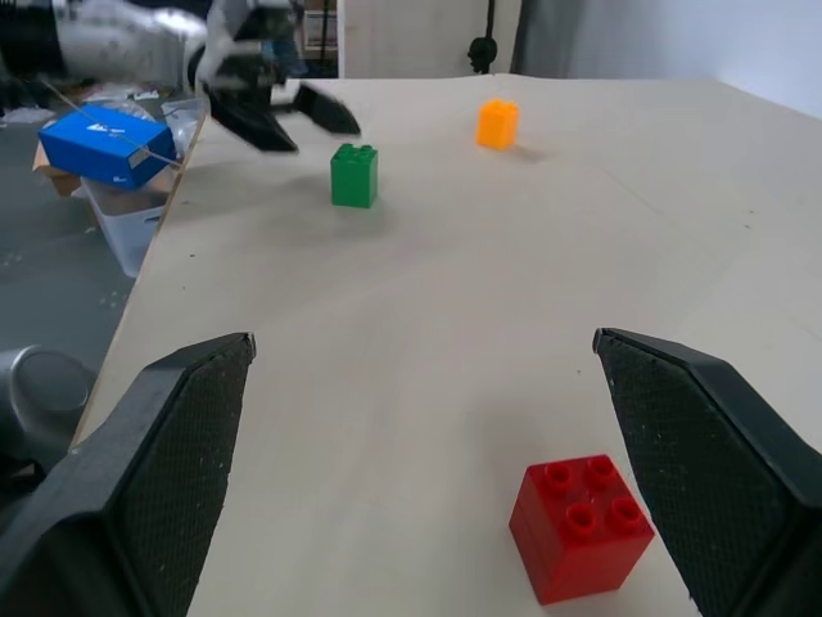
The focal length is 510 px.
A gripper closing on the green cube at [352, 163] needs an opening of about 0.034 m.
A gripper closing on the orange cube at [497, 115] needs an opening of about 0.038 m.
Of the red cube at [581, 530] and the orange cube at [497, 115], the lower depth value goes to the red cube.
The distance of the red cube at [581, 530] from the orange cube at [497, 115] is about 0.440 m.
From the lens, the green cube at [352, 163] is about 0.376 m away.
